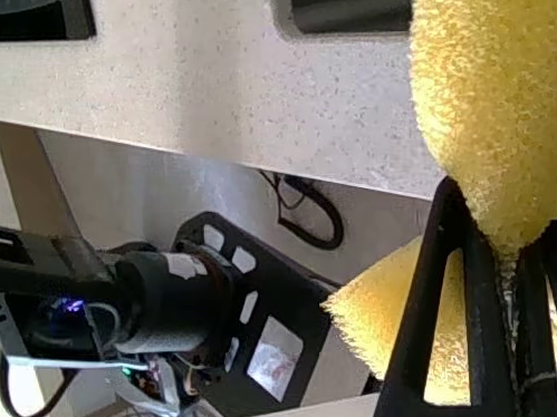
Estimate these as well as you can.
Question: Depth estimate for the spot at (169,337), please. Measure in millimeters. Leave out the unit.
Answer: 636

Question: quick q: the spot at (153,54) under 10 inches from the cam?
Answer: No.

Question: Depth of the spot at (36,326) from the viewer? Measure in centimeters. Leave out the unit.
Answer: 56.2

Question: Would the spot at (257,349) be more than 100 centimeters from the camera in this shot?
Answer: No.

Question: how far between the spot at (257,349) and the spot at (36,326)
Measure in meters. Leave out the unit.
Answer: 0.180

